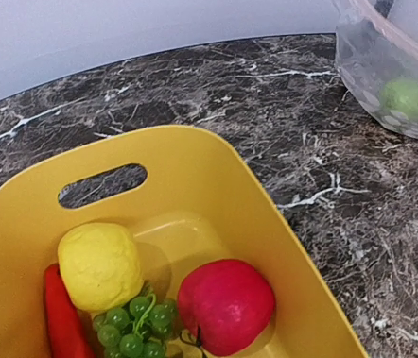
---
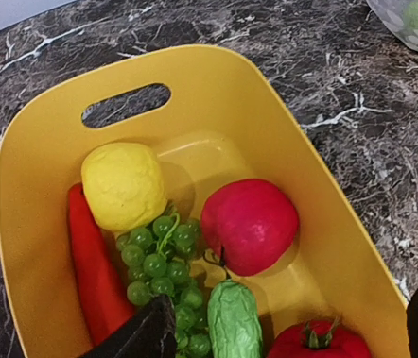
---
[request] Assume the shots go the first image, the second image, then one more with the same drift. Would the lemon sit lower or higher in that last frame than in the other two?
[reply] higher
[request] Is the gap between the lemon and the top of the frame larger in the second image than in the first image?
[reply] no
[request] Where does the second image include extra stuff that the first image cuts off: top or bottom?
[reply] bottom
